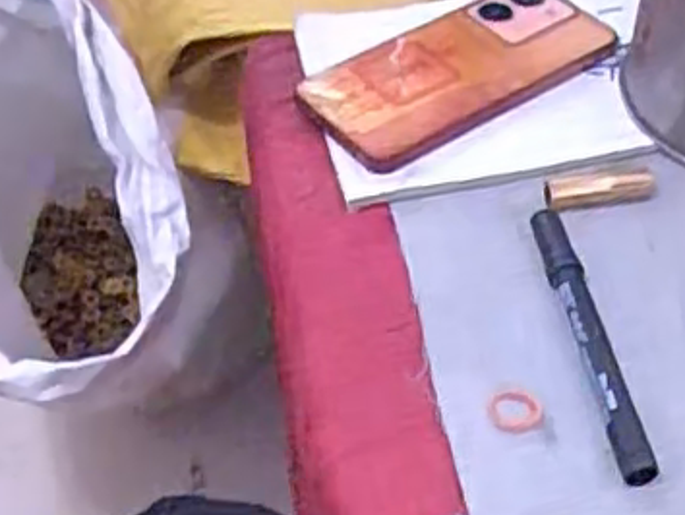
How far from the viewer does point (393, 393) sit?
424mm

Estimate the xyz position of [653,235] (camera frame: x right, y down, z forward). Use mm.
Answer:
(138, -10, 471)

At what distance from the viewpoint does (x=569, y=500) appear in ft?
1.278

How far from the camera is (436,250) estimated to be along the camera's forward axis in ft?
1.563

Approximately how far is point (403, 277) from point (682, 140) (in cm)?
15.3

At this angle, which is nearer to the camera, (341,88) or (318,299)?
(318,299)

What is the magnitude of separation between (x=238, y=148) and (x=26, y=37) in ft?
0.521

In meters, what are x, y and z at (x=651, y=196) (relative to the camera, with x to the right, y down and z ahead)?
(0.142, -0.028, 0.489)

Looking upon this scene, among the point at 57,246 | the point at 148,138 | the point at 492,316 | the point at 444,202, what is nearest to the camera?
the point at 492,316

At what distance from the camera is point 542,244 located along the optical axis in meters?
0.468

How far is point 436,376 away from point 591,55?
0.208 metres

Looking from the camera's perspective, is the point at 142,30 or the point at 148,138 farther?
the point at 142,30

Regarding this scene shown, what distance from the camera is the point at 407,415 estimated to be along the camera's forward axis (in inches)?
16.32

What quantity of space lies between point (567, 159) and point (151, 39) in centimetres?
37.9

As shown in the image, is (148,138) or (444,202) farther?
(148,138)

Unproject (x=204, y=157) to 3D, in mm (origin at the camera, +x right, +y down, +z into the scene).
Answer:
(-98, -72, 790)

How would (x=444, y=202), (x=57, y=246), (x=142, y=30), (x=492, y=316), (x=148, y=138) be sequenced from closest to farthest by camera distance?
(x=492, y=316) < (x=444, y=202) < (x=148, y=138) < (x=142, y=30) < (x=57, y=246)

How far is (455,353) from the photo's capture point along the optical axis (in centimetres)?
44.0

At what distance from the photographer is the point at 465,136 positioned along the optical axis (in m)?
0.513

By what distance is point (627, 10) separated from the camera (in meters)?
0.563

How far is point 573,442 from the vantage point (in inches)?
15.92

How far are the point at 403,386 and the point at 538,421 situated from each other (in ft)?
0.177

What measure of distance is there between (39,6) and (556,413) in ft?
1.531
